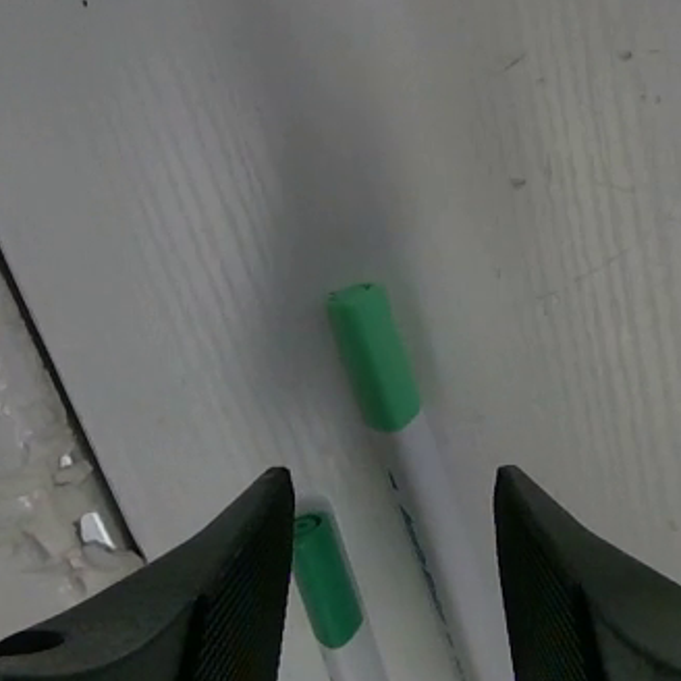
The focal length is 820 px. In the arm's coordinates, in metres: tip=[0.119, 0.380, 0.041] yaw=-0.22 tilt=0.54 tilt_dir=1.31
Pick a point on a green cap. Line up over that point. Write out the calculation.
Green cap: pixel (366, 329)
Where the gripper would land: (392, 404)
Gap right in the picture: about -0.006 m
Gap up in the picture: about 0.017 m
Picture right, in the arm's axes = (cos(yaw), sin(yaw)) = (cos(-0.22), sin(-0.22)) = (0.976, -0.218)
Picture up, in the arm's axes = (-sin(yaw), cos(yaw)) = (0.218, 0.976)
Move = gap right * picture right + gap up * picture up = -0.006 * (0.976, -0.218) + 0.017 * (0.218, 0.976) = (-0.002, 0.018) m
Goal = tip + move = (0.119, 0.380) + (-0.002, 0.018) = (0.117, 0.398) m
Length of the move = sqrt((-0.002)^2 + 0.018^2) = 0.018 m
Lined up already (within 0.02 m)? 0.018 < 0.02, so yes
